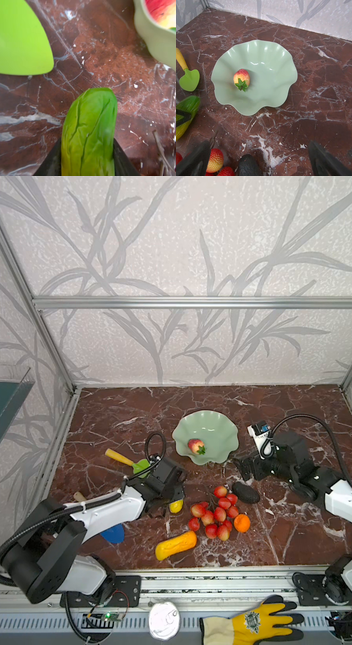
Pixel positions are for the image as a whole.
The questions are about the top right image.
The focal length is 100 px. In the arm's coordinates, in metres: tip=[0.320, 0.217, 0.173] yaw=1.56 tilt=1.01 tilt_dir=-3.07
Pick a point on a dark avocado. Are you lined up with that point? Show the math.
Dark avocado: at (249, 166)
Spot straight below the gripper: (265, 148)
Error right in the picture ≈ -0.031 m
Error up in the picture ≈ -0.027 m
Picture right, in the arm's axes = (cos(yaw), sin(yaw)) = (cos(1.56), sin(1.56)) = (0.011, 1.000)
Picture up, in the arm's axes = (-sin(yaw), cos(yaw)) = (-1.000, 0.011)
Move = error right × picture right + error up × picture up = -0.031 × (0.011, 1.000) + (-0.027) × (-1.000, 0.011) = (0.027, -0.031) m
Goal = tip + move = (0.320, 0.217) + (0.027, -0.031) = (0.347, 0.186) m
Length of the move = √(0.027² + (-0.031)²) = 0.041 m
Lined up (within 0.02 m)? 0.041 ≥ 0.02, so no
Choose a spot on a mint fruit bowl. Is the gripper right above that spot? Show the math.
Mint fruit bowl: at (265, 61)
Spot straight below the gripper: (265, 148)
Error right in the picture ≈ 0.011 m
Error up in the picture ≈ 0.238 m
Picture right, in the arm's axes = (cos(yaw), sin(yaw)) = (cos(1.56), sin(1.56)) = (0.011, 1.000)
Picture up, in the arm's axes = (-sin(yaw), cos(yaw)) = (-1.000, 0.011)
Move = error right × picture right + error up × picture up = 0.011 × (0.011, 1.000) + 0.238 × (-1.000, 0.011) = (-0.238, 0.014) m
Goal = tip + move = (0.320, 0.217) + (-0.238, 0.014) = (0.082, 0.231) m
Length of the move = √((-0.238)² + 0.014²) = 0.238 m
Lined up (within 0.02 m)? 0.238 ≥ 0.02, so no
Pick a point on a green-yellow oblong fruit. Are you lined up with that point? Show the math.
Green-yellow oblong fruit: at (187, 105)
Spot straight below the gripper: (265, 148)
Error right in the picture ≈ -0.195 m
Error up in the picture ≈ 0.092 m
Picture right, in the arm's axes = (cos(yaw), sin(yaw)) = (cos(1.56), sin(1.56)) = (0.011, 1.000)
Picture up, in the arm's axes = (-sin(yaw), cos(yaw)) = (-1.000, 0.011)
Move = error right × picture right + error up × picture up = -0.195 × (0.011, 1.000) + 0.092 × (-1.000, 0.011) = (-0.094, -0.194) m
Goal = tip + move = (0.320, 0.217) + (-0.094, -0.194) = (0.226, 0.023) m
Length of the move = √((-0.094)² + (-0.194)²) = 0.216 m
Lined up (within 0.02 m)? 0.216 ≥ 0.02, so no
